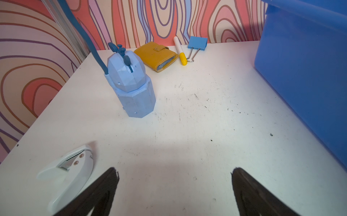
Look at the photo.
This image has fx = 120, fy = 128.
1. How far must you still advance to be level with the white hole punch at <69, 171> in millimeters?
About 35 mm.
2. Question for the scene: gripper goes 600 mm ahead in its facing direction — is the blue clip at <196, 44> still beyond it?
No
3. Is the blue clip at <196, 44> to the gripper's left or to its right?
My answer: right.
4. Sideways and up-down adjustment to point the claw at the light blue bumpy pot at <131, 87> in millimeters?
The offset is 60 mm left and 32 mm up.
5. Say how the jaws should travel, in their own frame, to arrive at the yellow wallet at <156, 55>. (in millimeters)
46 mm left, 56 mm up and 266 mm forward to get there.
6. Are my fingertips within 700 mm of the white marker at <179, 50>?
Yes
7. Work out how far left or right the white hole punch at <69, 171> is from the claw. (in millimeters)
127 mm left, approximately.
